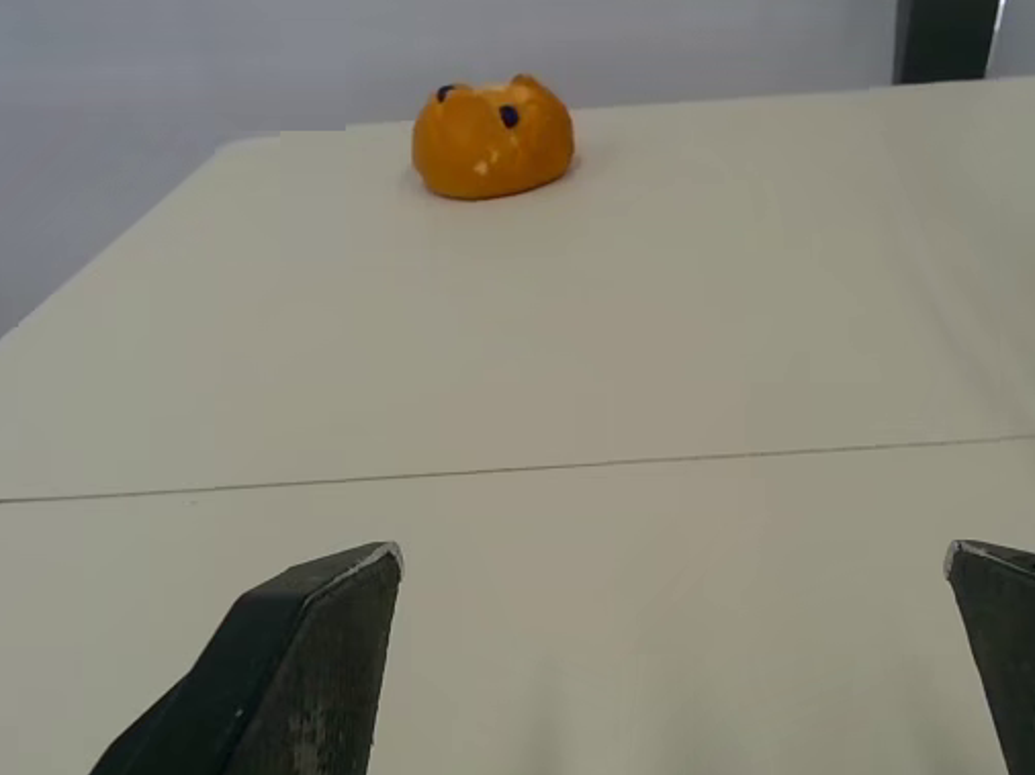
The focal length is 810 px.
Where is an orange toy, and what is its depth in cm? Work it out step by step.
Location: (493, 140)
Endpoints: (413, 150), (573, 128)
Apparent span = √((573 − 413)² + (150 − 128)²) = 162 px
Actual span ≈ 8.5 cm
Distance from the camera = focal length × actual span / apparent span = 810 × 8.5 / 162 = 42.5 cm
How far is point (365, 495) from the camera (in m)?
0.23
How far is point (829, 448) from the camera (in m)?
0.23
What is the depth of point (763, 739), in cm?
15.8
